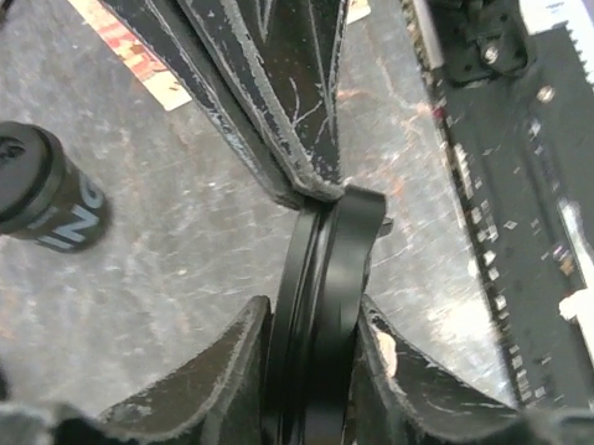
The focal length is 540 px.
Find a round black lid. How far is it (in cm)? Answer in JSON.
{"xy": [3, 164], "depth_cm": 39.2}
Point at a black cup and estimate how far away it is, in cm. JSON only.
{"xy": [27, 197], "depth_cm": 37.6}
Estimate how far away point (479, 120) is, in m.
0.42
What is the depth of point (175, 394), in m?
0.08
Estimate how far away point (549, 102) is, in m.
0.41
